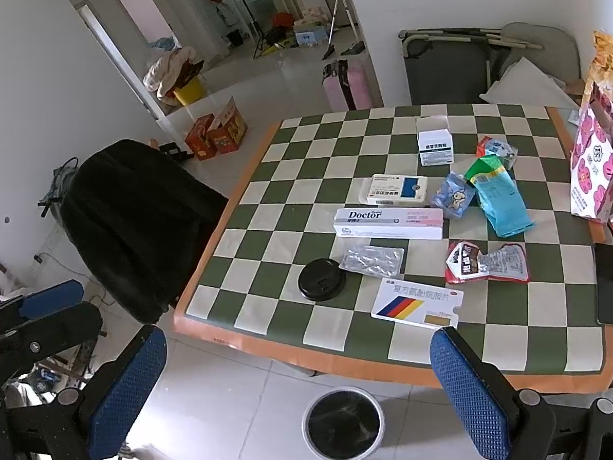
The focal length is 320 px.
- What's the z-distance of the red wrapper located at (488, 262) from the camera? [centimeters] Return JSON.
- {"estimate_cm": 38.7}
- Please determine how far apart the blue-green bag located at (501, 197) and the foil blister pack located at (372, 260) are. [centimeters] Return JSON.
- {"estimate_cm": 23.1}
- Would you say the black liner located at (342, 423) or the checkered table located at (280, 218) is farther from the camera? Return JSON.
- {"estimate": "black liner"}
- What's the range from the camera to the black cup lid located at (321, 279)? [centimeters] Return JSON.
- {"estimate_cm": 48.0}
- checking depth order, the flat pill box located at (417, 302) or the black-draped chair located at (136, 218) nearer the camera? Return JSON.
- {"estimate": "flat pill box"}
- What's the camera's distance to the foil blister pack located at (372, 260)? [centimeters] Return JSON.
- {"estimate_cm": 48.1}
